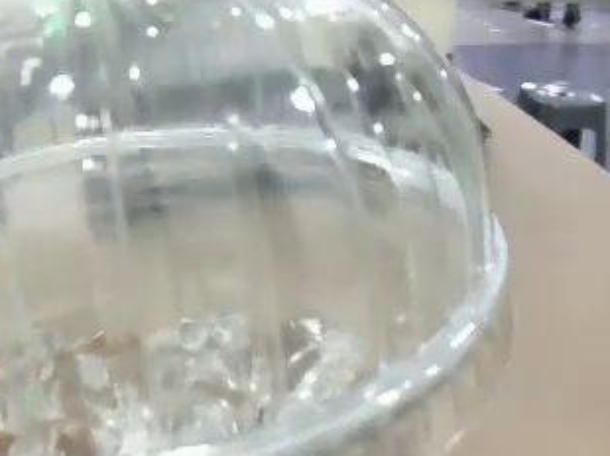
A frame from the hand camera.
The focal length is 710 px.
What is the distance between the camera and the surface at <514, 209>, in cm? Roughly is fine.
60 cm
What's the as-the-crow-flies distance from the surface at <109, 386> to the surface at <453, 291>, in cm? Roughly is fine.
4 cm
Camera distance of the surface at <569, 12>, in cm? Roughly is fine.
522 cm
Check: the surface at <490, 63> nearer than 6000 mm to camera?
Yep
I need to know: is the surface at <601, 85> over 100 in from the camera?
Yep
